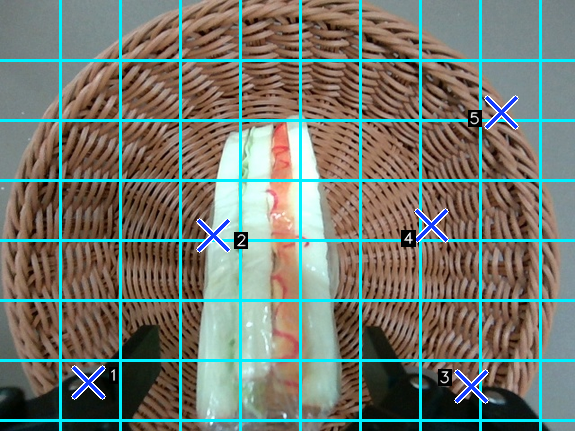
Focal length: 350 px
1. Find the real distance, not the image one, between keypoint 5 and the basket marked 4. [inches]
3.0 inches
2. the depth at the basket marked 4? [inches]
8.7 inches
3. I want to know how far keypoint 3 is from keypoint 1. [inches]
7.7 inches
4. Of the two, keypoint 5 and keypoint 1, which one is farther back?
keypoint 5
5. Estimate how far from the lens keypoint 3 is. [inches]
7.8 inches
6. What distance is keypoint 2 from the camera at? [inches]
5.8 inches
